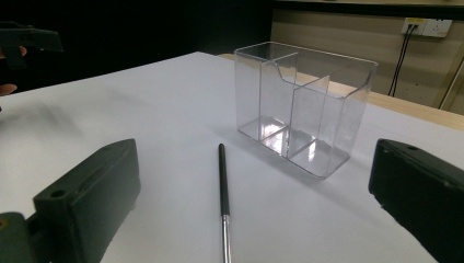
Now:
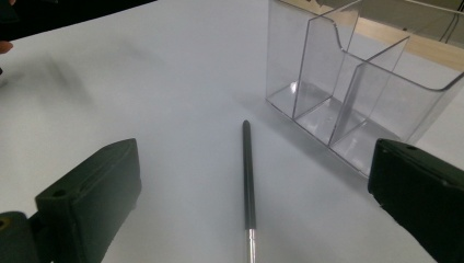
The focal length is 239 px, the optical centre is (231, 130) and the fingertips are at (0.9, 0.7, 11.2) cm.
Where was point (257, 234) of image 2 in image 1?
[231, 220]
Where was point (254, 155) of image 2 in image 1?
[228, 167]
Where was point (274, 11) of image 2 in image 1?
[238, 62]
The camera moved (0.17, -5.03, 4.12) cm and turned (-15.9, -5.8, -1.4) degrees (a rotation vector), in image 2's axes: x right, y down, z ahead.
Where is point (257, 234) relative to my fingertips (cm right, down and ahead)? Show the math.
Same point in image 1: (231, 220)
Lens distortion: small
With the camera's turn undone = (231, 220) rotated by (15.9, 5.8, 1.4) degrees = (253, 150)
Parallax in y = 150 - 234 = -84 px
Pixels from centre = 150 - 130 = 20 px
Depth = (focal length × move down - pixels from centre × move ahead) / parallax = (239 × (-5.03) - 20 × 4.12) / (-84) = (-1202.17 - 82.4) / (-84) = -1284.57 / (-84) = 15.3 cm
Right of the camera = (x - centre x) × depth / focal length = (257 - 231) × 15.3 / 239 = 1.7 cm
Down from the camera = (y - centre y) × depth / focal length = (234 - 130) × 15.3 / 239 = 6.7 cm
From the fingertips = (right, down, depth) - fingertips = (1.7, 6.7, 15.3) - (0.9, 0.7, 11.2) = (0.8, 6.0, 4.1) cm
Would the fingertips close on that exact spot? no
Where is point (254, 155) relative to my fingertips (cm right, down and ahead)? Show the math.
Same point in image 1: (228, 167)
Lens distortion: small
With the camera's turn undone = (228, 167) rotated by (15.9, 5.8, 1.4) degrees = (252, 100)
Parallax in y = 100 - 155 = -55 px
Pixels from centre = 100 - 130 = -30 px
Depth = (focal length × move down - pixels from centre × move ahead) / parallax = (239 × (-5.03) - (-30) × 4.12) / (-55) = (-1202.17 - (-123.6)) / (-55) = -1078.57 / (-55) = 19.6 cm
Right of the camera = (x - centre x) × depth / focal length = (254 - 231) × 19.6 / 239 = 1.9 cm
Down from the camera = (y - centre y) × depth / focal length = (155 - 130) × 19.6 / 239 = 2.1 cm
From the fingertips = (right, down, depth) - fingertips = (1.9, 2.1, 19.6) - (0.9, 0.7, 11.2) = (1.0, 1.4, 8.4) cm
Would the fingertips close on that exact spot? no
